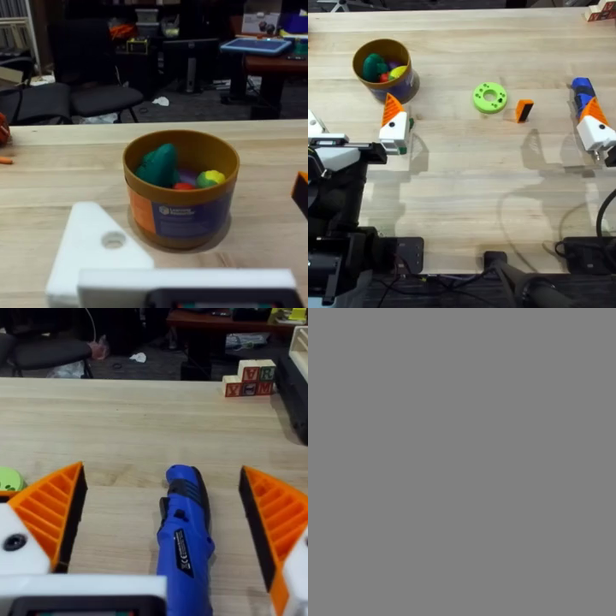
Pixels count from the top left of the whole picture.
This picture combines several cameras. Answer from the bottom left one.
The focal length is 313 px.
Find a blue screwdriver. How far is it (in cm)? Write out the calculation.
Location: (183, 531)
Edge pixels: (157, 539), (212, 541)
Apparent size = √((212 − 157)² + (541 − 539)²) = 55 px
Actual size ≈ 5.4 cm
Depth = focal length × actual size / apparent size = 313 × 5.4 / 55 = 30.7 cm
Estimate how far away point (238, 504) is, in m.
0.380
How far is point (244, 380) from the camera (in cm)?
56.8
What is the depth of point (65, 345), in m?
2.027
